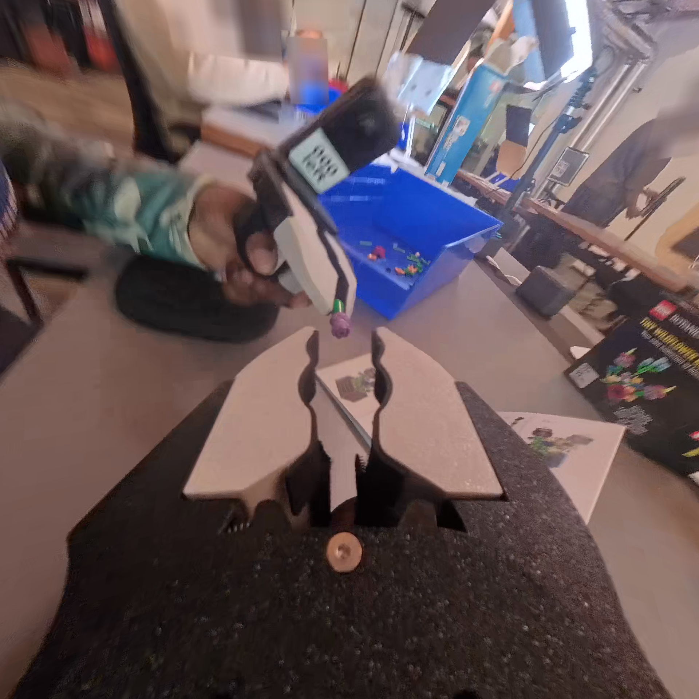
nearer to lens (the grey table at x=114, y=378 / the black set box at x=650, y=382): grey table
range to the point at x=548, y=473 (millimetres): 68
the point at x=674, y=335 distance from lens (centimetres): 29.5
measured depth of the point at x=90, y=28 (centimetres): 314.3
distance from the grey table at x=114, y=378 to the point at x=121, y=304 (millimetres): 64
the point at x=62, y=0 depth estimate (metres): 2.737
